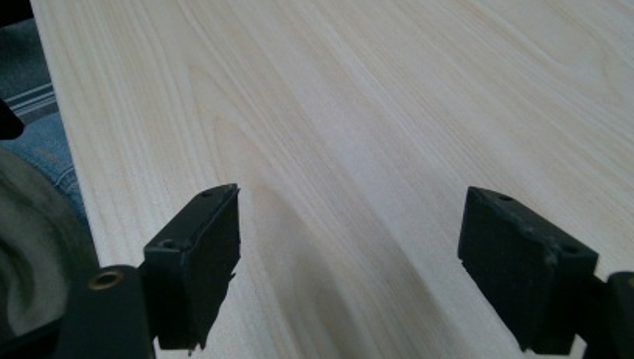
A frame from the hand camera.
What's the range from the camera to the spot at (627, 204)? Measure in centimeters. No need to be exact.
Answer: 13 cm
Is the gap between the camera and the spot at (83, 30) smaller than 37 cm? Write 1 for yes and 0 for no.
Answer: 1
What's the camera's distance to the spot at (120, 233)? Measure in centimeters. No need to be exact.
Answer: 14 cm
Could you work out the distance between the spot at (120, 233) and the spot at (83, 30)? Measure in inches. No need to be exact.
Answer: 5 in
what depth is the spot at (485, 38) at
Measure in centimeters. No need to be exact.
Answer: 18 cm
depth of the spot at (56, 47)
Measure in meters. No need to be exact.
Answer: 0.19 m
